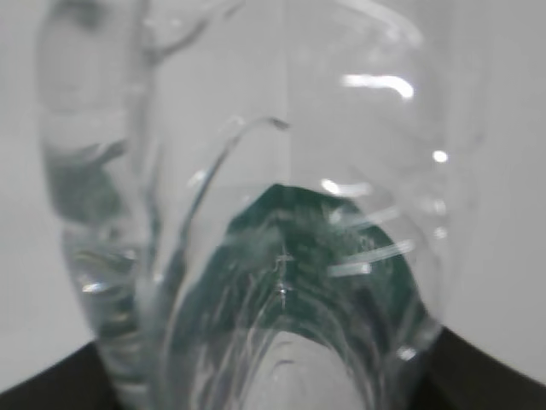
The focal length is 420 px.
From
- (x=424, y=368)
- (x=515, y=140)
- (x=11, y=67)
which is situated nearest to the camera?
(x=424, y=368)

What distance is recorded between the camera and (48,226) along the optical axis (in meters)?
0.255

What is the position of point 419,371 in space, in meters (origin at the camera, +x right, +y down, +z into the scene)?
(0.024, 0.030, 0.070)

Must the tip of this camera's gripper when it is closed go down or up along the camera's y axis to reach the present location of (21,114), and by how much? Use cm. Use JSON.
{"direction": "up", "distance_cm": 6.6}

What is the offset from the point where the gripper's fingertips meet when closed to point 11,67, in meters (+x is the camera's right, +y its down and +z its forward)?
(-0.134, -0.088, 0.096)

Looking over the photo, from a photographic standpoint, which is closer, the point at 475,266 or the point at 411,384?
the point at 411,384

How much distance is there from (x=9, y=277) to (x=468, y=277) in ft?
0.972

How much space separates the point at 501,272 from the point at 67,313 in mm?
302

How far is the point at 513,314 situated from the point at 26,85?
0.349m

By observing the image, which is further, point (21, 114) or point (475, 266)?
point (475, 266)

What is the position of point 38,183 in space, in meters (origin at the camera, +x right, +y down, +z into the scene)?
(-0.136, -0.003, 0.243)

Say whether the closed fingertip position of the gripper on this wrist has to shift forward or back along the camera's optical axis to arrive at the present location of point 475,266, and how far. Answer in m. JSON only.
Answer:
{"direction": "forward", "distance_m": 0.185}

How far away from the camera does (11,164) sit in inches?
8.79

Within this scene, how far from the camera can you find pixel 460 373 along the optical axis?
0.067 meters

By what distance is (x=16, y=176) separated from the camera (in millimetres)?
227

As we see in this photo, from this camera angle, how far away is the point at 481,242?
0.991 feet

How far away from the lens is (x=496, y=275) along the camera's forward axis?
1.000ft

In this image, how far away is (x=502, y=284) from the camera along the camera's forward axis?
1.001 feet

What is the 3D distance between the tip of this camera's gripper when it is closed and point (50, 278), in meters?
0.198

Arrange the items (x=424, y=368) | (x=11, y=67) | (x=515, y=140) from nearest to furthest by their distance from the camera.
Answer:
1. (x=424, y=368)
2. (x=11, y=67)
3. (x=515, y=140)

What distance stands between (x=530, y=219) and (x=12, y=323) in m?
0.331

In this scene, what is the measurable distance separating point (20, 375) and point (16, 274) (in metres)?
0.062

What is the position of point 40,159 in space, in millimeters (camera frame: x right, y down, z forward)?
(-134, -17, 242)

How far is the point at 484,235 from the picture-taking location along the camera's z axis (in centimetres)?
30.1

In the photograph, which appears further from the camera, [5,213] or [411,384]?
[5,213]

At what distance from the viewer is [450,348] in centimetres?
7.7
